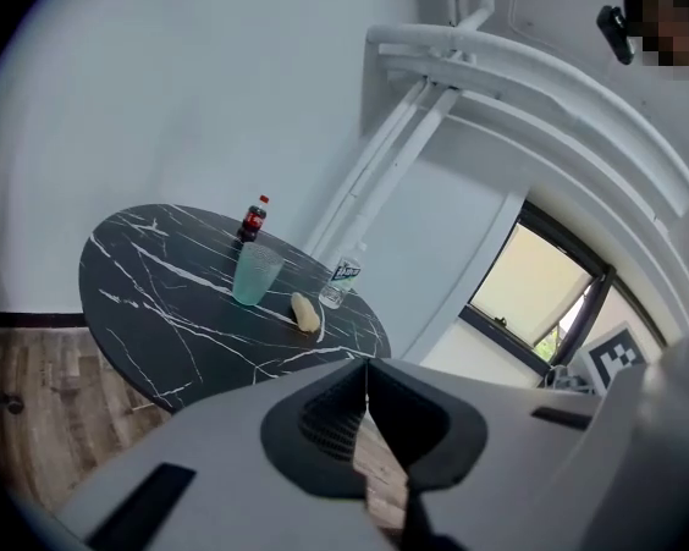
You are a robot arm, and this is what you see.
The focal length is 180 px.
[INFO] direct distance the point at (479, 172)–the cup at (257, 275): 118.1 cm
[INFO] the point at (462, 178) ↔ the point at (408, 376) distance: 114.8 cm
[INFO] direct distance the point at (469, 301)–the point at (420, 127): 108.0 cm
[INFO] far object the point at (420, 127) vs the cup at (257, 275): the point at (420, 127)
[INFO] closer one (the point at (408, 376), the point at (380, 108)): the point at (408, 376)
[INFO] measured distance the point at (380, 108) to the point at (477, 113): 68.3 cm
[INFO] the point at (479, 172) or the point at (469, 301) farther away: the point at (469, 301)
[INFO] estimated depth of the point at (462, 178): 83.8 cm
